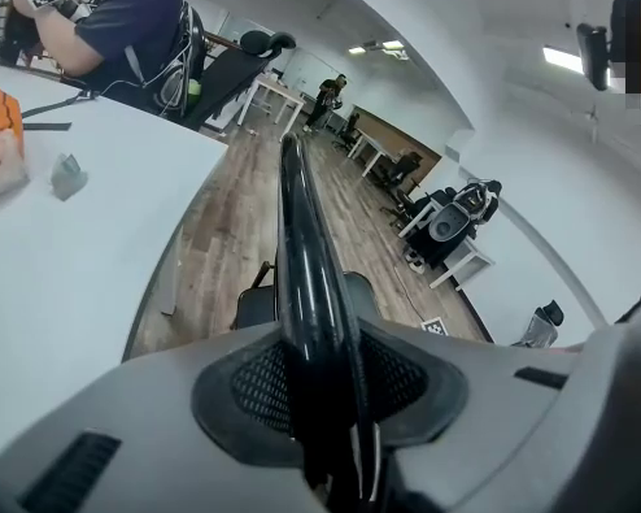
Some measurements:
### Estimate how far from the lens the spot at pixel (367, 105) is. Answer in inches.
175.8 in from the camera.

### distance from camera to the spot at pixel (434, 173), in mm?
Estimated at 3195 mm.

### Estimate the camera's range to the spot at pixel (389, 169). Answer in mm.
About 3909 mm.

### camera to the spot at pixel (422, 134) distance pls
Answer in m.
That's 3.448 m.

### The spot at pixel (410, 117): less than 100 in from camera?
No

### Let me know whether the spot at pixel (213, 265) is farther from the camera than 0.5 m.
Yes

